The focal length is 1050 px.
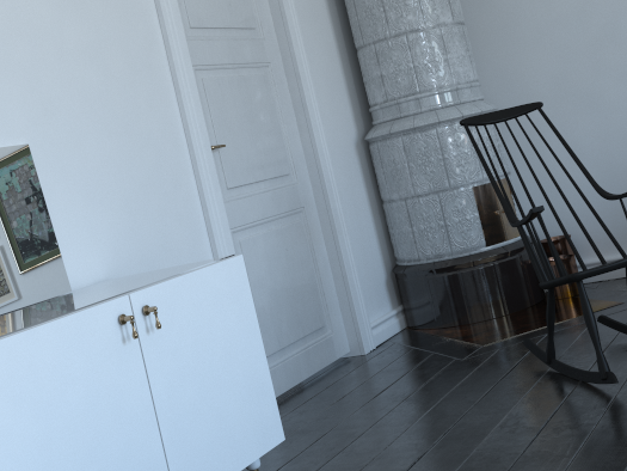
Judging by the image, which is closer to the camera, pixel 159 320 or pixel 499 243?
pixel 159 320

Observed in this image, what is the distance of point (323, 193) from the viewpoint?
17.0ft

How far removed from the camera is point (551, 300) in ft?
13.0

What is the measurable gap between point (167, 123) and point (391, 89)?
5.32ft

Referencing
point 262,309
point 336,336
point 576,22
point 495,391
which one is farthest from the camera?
point 576,22

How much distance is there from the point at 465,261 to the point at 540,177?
2.59ft

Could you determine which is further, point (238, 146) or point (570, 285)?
point (570, 285)

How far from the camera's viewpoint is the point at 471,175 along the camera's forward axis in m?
5.32

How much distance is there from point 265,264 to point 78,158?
1.28 metres

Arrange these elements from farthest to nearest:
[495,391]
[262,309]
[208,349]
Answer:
[262,309], [495,391], [208,349]

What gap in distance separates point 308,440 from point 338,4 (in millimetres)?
2726

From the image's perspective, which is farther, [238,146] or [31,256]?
[238,146]

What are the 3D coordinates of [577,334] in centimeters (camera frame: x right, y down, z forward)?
(113, 41, 455)

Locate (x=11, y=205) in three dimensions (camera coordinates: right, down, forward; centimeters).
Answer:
(-95, -10, 331)

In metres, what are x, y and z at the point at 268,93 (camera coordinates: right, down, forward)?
(-0.22, -0.68, 4.98)

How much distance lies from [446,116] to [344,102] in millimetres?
587

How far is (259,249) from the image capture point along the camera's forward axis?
15.4 ft

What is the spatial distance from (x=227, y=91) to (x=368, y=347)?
147cm

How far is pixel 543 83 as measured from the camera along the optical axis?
566cm

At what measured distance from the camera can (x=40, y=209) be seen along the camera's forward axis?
11.2 feet

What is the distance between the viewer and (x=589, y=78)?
18.2 feet

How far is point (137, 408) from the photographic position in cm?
286

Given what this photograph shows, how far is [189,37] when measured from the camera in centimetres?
447
